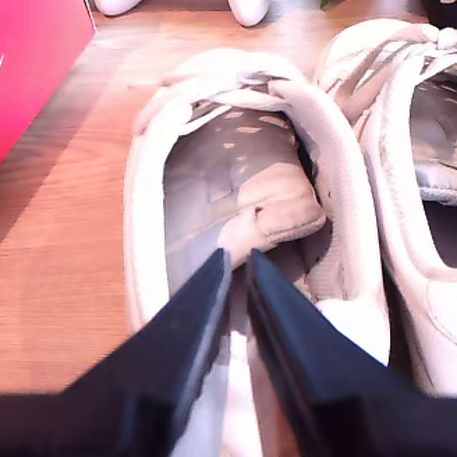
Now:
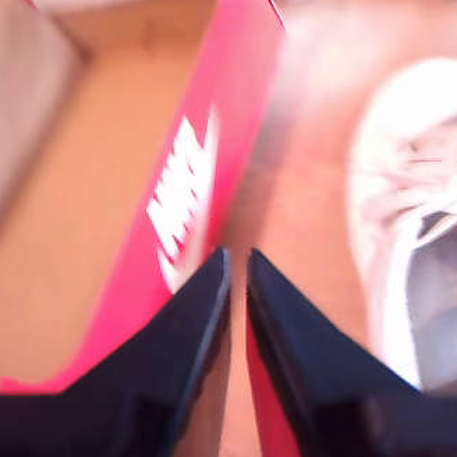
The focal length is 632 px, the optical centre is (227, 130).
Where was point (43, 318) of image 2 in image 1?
out of view
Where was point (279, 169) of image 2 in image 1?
[63, 147]
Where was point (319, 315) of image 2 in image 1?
on the gripper
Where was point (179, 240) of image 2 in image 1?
out of view
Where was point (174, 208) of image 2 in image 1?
out of view
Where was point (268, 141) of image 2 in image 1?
[57, 124]
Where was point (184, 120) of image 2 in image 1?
out of view
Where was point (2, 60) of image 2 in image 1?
out of view
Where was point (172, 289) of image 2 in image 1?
out of view
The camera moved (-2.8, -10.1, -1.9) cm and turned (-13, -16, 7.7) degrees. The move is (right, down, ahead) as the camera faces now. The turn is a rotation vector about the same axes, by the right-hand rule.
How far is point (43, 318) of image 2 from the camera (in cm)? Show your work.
Match in image 1: out of view, so can't triangulate
Estimated depth ≈ 40.8 cm
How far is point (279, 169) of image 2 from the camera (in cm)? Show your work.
Match in image 1: (63, 147)
Lens distortion: small
With the camera's turn undone = (63, 147) rotated by (13, 16, -7.7) degrees = (236, 13)
Shift in y = 13 − 169 = -156 px
Pixels from centre = 13 − 130 = -117 px
Depth = (focal length × move down − pixels from centre × move ahead) ÷ shift = (632 × (-10.1) − (-117) × (-1.9)) ÷ (-156) = (-6383.2 − 222.3) ÷ (-156) = -6605.5 ÷ (-156) = 42.3 cm
